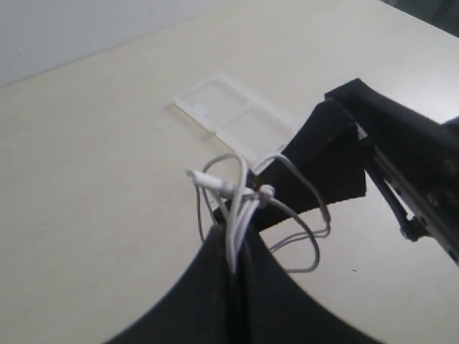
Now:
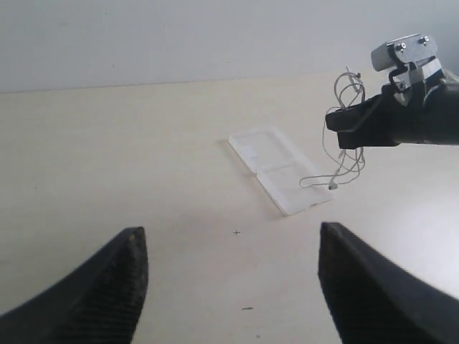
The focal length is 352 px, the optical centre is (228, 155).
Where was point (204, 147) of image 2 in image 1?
[151, 119]
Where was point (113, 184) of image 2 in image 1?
[63, 191]
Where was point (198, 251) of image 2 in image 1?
[174, 234]
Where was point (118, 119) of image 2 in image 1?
[47, 114]
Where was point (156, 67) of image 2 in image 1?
[71, 41]
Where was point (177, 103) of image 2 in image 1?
[108, 76]
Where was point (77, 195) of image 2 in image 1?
[25, 215]
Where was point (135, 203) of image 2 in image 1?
[93, 205]
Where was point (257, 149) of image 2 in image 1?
[209, 104]
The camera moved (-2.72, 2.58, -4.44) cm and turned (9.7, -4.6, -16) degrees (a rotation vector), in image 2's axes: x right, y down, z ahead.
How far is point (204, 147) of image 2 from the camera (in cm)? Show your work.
In image 1: (151, 119)
Lens distortion: small
With the camera's turn undone = (151, 119) rotated by (-9.7, 4.6, 16) degrees = (185, 163)
Shift in x = 185 - 204 = -19 px
Pixels from centre = 185 - 228 = -43 px
Depth = (focal length · move right - pixels from centre · move ahead) / shift = (352 · (-2.72) - (-43) · (-4.44)) / (-19) = (-957.44 - 190.92) / (-19) = -1148.36 / (-19) = 60.4 cm
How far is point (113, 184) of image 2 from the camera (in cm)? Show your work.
In image 1: (63, 191)
Lens distortion: small
With the camera's turn undone = (63, 191) rotated by (-9.7, 4.6, 16) degrees = (81, 207)
Shift in x = 81 - 113 = -32 px
Pixels from centre = 81 - 228 = -147 px
Depth = (focal length · move right - pixels from centre · move ahead) / shift = (352 · (-2.72) - (-147) · (-4.44)) / (-32) = (-957.44 - 652.68) / (-32) = -1610.12 / (-32) = 50.3 cm
